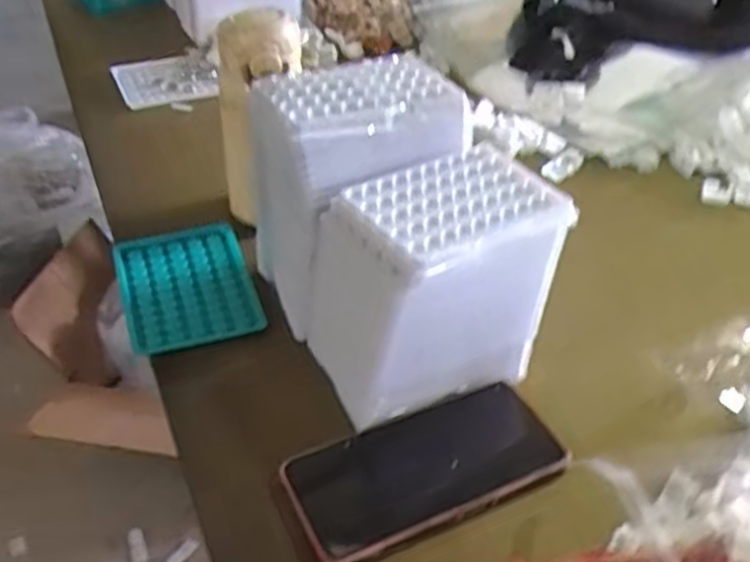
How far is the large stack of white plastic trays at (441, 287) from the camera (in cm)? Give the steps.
Edges: (567, 195), (358, 431)
Actual size ~ 20.5 cm
Size in pixels = sqrt((567 - 358)**2 + (431 - 195)**2) = 315 px
Focal length ~ 780 px
Distance = focal length * actual size / size in pixels = 780 * 20.5 / 315 = 50.8 cm
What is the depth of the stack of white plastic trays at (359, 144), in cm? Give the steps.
Edges: (304, 70), (302, 342)
Actual size ~ 19.3 cm
Size in pixels = sqrt((304 - 302)**2 + (342 - 70)**2) = 272 px
Distance = focal length * actual size / size in pixels = 780 * 19.3 / 272 = 55.3 cm
